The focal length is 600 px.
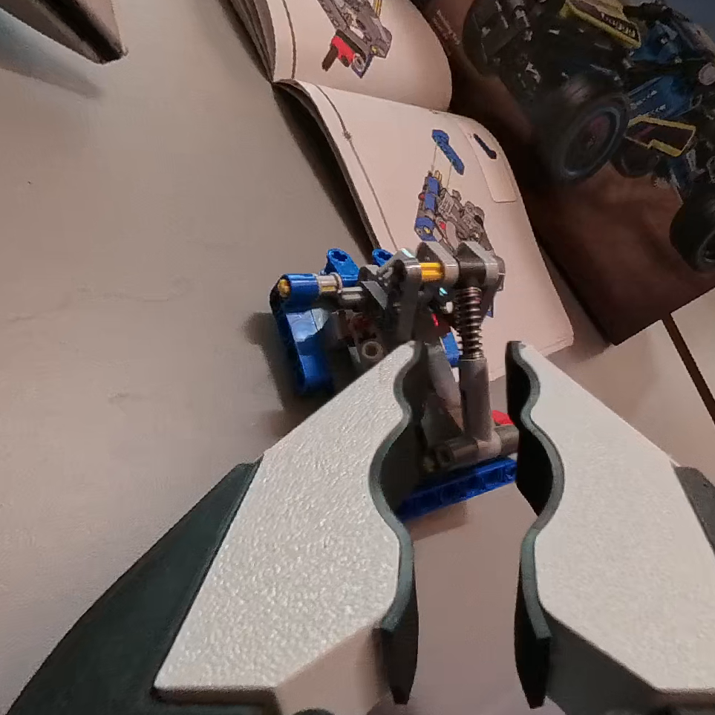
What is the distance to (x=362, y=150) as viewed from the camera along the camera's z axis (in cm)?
22.9

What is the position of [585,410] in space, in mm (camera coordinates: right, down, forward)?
(42, 10, 100)

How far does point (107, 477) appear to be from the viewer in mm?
138

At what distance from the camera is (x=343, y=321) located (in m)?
0.17

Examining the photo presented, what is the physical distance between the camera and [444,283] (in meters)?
0.15

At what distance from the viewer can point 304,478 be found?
0.304 feet

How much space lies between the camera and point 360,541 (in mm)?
80

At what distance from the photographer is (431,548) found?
6.84 inches

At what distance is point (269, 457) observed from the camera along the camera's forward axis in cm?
9.8

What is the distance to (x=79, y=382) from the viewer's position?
146 millimetres
